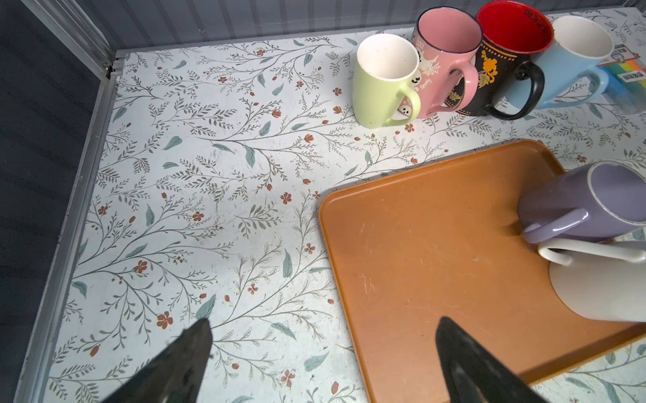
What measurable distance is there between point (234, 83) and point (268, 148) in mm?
151

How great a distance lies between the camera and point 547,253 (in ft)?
0.954

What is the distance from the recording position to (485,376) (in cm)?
6.7

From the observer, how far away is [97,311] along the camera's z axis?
28.1 centimetres

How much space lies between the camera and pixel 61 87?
0.393m

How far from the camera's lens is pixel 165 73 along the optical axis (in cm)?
42.1

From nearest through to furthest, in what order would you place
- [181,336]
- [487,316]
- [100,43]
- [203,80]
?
[181,336] < [487,316] < [203,80] < [100,43]

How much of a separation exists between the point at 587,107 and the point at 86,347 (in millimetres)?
831

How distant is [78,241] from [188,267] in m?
0.163

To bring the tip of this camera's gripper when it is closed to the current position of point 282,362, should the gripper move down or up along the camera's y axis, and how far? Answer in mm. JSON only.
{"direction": "down", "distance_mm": 124}

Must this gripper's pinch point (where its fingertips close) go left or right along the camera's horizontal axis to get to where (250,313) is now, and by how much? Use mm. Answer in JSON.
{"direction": "left", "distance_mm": 90}

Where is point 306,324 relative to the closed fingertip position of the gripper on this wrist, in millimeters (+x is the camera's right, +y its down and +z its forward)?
(-20, 90, 185)

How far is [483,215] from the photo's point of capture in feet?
1.073

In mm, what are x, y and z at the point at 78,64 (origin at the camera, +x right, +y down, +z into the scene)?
(-466, -244, 431)

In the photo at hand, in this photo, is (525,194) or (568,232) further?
(525,194)

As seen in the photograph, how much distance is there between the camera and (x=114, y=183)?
0.342 metres

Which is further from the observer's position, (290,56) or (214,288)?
(290,56)

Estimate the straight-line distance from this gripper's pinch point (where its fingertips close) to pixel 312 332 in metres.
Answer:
0.206

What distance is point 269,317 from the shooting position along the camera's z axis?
281 mm

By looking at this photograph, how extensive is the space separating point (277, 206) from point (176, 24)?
0.422 meters

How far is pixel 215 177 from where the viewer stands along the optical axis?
349 millimetres

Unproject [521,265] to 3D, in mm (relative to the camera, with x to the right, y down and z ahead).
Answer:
(265, 79, 303)

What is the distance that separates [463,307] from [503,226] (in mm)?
127

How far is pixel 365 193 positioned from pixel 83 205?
42.0cm

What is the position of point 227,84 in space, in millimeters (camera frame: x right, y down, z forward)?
(-176, -201, 415)

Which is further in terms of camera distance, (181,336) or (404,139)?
(404,139)

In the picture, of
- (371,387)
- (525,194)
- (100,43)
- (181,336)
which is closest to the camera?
(181,336)
